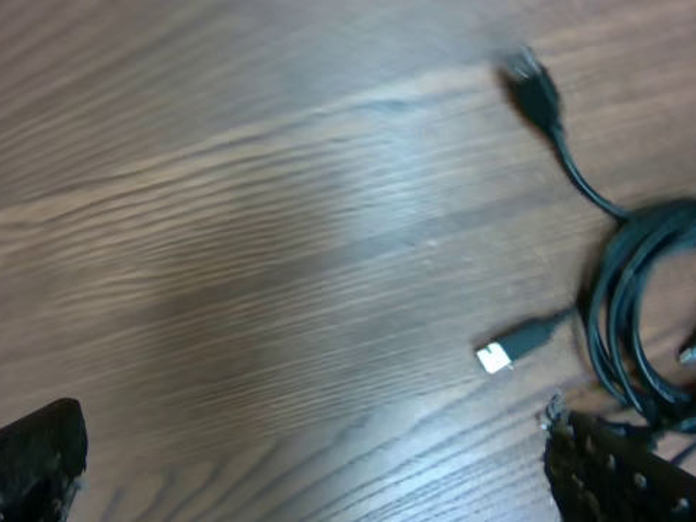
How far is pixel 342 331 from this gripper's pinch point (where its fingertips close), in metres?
0.158

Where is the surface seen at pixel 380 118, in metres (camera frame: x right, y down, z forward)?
(0.016, -0.072, 0.240)

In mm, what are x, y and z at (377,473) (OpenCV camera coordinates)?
(16, 119, 264)

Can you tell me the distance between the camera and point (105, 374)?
0.814ft

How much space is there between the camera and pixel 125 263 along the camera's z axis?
0.241 meters

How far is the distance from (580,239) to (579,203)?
0.062 ft

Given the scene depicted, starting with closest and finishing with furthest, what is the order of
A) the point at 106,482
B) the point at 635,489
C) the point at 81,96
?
1. the point at 635,489
2. the point at 81,96
3. the point at 106,482

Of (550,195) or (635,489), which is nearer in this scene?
(635,489)

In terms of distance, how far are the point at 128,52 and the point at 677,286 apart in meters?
0.311

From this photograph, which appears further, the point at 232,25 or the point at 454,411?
the point at 454,411

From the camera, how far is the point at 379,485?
264mm

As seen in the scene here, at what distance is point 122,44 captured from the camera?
0.229 metres

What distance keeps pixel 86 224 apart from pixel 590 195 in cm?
26.2

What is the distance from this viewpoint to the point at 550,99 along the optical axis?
224 mm

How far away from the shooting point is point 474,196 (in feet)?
0.812

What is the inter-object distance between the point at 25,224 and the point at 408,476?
24.7 cm

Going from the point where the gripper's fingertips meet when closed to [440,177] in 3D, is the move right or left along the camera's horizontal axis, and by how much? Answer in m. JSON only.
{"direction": "right", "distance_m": 0.053}

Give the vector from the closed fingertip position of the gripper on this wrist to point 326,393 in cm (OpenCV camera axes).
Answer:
(-0.6, 3.8, 16.1)

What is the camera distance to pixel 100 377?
0.814 ft

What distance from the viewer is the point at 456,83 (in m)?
0.240

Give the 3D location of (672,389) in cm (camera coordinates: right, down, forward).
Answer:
(17.4, 6.9, 26.0)

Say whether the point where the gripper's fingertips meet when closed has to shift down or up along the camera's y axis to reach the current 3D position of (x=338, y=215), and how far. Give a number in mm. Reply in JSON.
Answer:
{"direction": "up", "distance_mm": 58}

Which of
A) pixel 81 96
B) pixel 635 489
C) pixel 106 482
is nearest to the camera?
pixel 635 489

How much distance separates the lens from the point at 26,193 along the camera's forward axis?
0.769 ft

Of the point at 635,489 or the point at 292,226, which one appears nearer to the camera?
the point at 635,489

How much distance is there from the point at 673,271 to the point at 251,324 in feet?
0.744

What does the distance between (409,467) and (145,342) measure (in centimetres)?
16.1
